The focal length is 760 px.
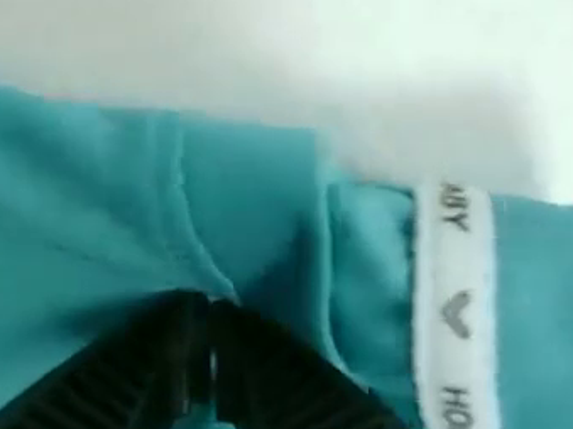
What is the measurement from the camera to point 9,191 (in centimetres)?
11.4

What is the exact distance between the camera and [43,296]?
12.0 centimetres

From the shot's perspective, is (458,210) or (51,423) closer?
(51,423)

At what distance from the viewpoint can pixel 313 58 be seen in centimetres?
11.6

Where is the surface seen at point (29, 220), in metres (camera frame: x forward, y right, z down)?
(0.116, -0.040, 0.001)

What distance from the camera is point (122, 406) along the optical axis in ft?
0.326

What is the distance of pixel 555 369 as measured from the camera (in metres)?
0.125

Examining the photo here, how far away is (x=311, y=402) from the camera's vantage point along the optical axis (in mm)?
102

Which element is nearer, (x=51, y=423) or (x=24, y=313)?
(x=51, y=423)

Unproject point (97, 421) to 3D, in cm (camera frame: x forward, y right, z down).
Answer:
(9.6, -2.4, 2.6)

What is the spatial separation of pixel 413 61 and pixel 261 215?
0.033 metres

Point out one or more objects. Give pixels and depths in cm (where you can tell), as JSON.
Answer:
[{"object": "labelled collar band", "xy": [452, 330]}, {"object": "teal shirt", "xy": [29, 228], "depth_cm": 11.7}]

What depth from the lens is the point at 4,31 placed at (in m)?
0.112

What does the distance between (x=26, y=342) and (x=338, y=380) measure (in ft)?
0.168

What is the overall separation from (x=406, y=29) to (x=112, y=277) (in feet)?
0.197

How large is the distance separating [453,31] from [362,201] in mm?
29

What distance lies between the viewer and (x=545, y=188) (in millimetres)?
124
